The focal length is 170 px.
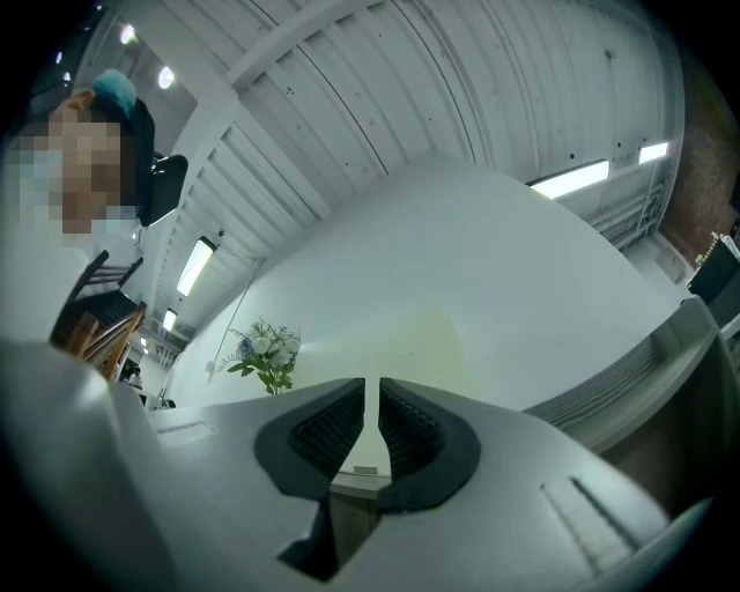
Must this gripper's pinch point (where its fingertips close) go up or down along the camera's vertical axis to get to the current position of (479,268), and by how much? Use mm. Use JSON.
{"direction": "up", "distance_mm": 113}

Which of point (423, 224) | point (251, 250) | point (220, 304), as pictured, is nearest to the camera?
point (423, 224)

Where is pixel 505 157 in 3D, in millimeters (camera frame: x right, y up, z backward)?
(1161, 1192, -1056)

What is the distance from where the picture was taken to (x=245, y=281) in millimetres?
1729

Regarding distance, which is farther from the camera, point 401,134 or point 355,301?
point 401,134

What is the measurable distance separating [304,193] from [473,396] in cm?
144.9

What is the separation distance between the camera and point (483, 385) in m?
0.239

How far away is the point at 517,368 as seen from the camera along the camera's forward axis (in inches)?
8.77

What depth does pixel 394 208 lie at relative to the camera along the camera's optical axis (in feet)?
2.566

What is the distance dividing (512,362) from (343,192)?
1561 millimetres

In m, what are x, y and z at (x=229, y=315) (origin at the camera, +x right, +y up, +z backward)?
(-1.364, -0.199, -1.379)

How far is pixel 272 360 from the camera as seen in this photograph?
0.348 metres

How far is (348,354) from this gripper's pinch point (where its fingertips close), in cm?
33.8

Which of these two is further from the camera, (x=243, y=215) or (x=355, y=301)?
(x=243, y=215)

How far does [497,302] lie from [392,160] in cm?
138.5

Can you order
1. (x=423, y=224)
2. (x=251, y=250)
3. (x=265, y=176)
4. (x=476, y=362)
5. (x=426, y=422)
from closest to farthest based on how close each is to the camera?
(x=426, y=422), (x=476, y=362), (x=423, y=224), (x=265, y=176), (x=251, y=250)

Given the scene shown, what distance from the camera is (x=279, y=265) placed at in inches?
49.88

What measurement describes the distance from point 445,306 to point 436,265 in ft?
0.441

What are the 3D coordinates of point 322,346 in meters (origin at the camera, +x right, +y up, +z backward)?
(-0.150, -0.154, -0.492)

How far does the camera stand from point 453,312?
344mm

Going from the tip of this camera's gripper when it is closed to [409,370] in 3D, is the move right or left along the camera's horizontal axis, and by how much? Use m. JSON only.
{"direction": "right", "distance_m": 0.080}

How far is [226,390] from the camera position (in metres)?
0.660

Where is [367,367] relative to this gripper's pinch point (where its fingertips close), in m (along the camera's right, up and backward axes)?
(-0.006, -0.112, -0.269)

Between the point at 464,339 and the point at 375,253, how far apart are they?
0.438 meters

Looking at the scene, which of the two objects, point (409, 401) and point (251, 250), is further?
point (251, 250)

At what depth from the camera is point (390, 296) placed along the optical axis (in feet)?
1.534

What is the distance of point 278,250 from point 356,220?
1141 mm
